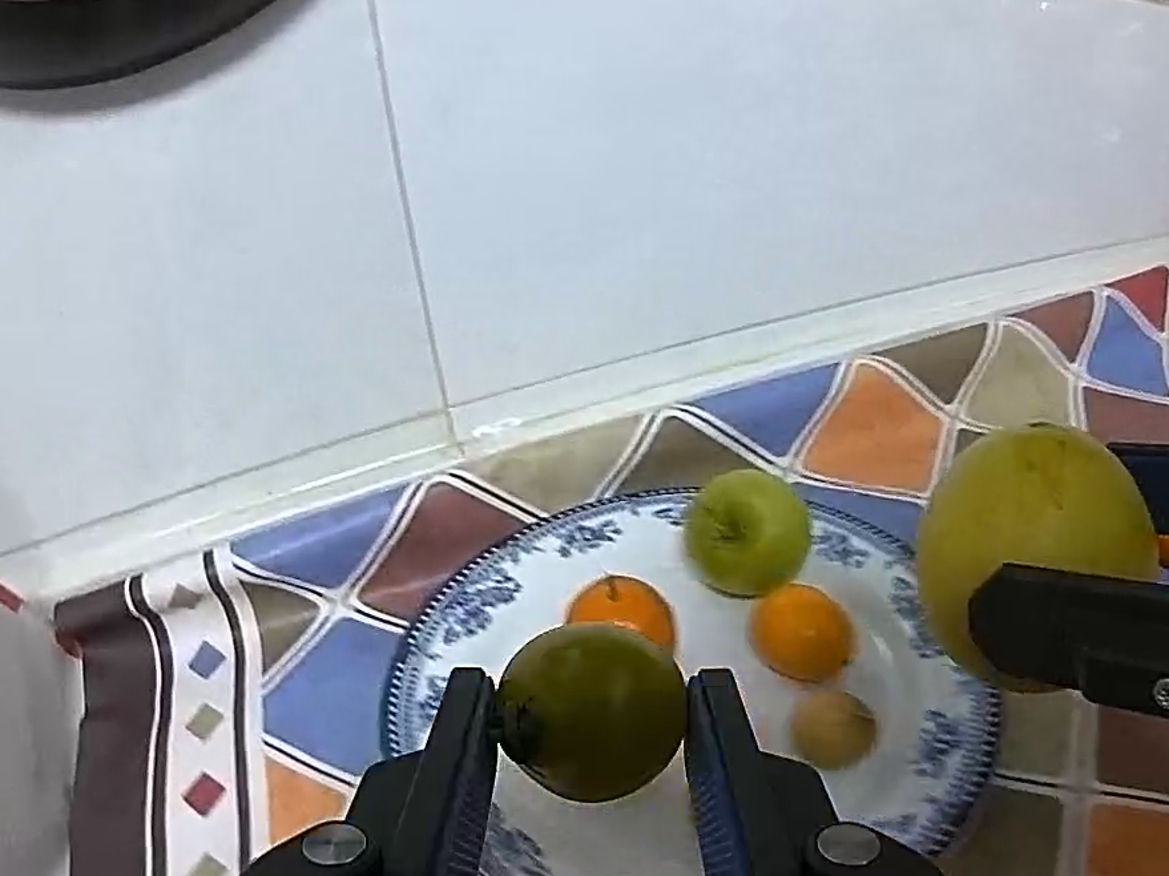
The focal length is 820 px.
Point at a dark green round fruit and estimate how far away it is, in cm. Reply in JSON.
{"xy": [593, 713], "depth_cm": 11.4}
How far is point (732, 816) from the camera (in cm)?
8.6
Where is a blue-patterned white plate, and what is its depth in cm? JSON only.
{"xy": [946, 726], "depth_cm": 24.7}
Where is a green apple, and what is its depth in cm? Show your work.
Pixel: (749, 533)
Edges: (687, 553), (809, 512)
Span in pixels = √((809 - 687)² + (553 - 512)²) = 129 px
Real span ≈ 5.0 cm
Depth = focal length · real span / span in pixels = 820 · 5.0 / 129 = 31.8 cm
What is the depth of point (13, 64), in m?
0.202
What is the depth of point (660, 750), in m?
0.120
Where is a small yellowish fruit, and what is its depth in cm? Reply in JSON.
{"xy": [835, 729], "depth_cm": 24.1}
